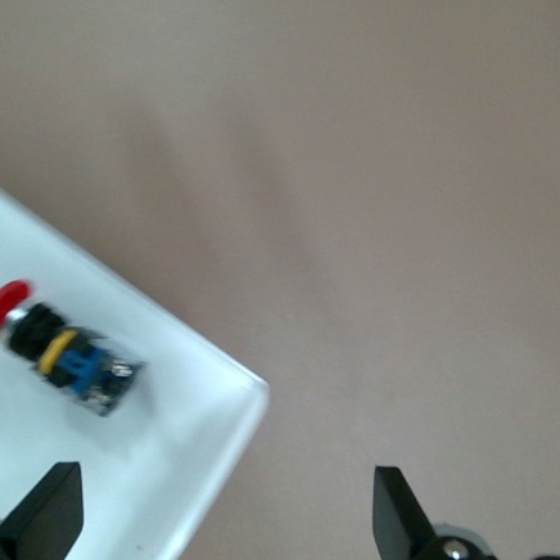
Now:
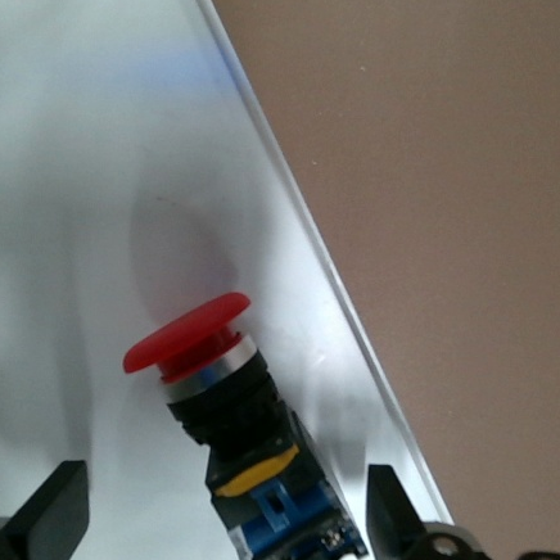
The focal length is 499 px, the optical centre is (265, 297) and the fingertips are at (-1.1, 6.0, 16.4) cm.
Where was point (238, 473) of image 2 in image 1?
[45, 356]
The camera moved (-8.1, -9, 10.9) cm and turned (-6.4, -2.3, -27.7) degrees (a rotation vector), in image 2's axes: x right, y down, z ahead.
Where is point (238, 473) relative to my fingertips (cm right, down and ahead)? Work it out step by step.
Same point in image 1: (45, 356)
Lens distortion: small
Corrected for the turn = (45, 356) rotated by (6.4, 2.3, 27.7) degrees = (78, 199)
Disparity in y = 199 - 473 = -274 px
Pixels from centre = 199 - 297 = -98 px
Depth = (focal length * move down - pixels from centre * move ahead) / disparity = (499 * (-9) - (-98) * 10.9) / (-274) = (-4491 - (-1068.2)) / (-274) = -3422.8 / (-274) = 12.5 cm
Right of the camera = (x - centre x) * depth / focal length = (238 - 265) * 12.5 / 499 = -0.7 cm
Down from the camera = (y - centre y) * depth / focal length = (473 - 297) * 12.5 / 499 = 4.4 cm
From the fingertips = (right, down, depth) - fingertips = (-0.7, 4.4, 12.5) - (-1.1, 6.0, 16.4) = (0.4, -1.6, -3.9) cm
Between the fingers? no
